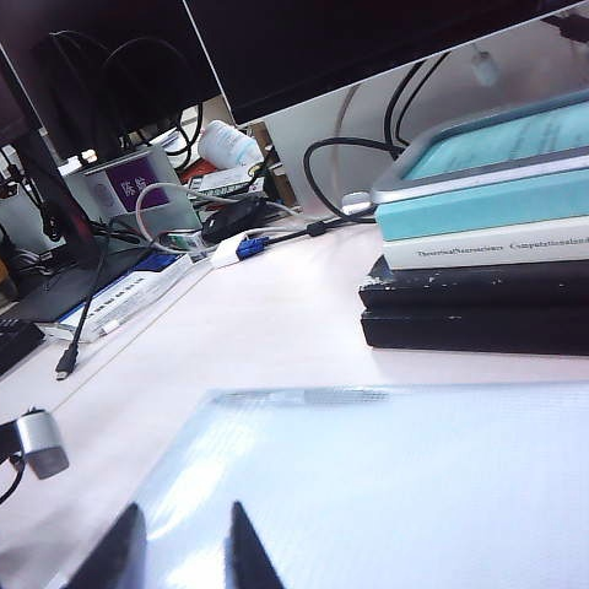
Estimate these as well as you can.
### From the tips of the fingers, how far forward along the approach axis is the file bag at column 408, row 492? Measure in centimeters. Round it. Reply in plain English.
Depth-wise, along the approach, the file bag at column 408, row 492 lies in front of the fingers by 14 cm.

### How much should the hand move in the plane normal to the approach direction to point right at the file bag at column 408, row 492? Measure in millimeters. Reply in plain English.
The in-plane displacement from the gripper axis to the file bag at column 408, row 492 amounts to 95 mm to the right and 167 mm down.

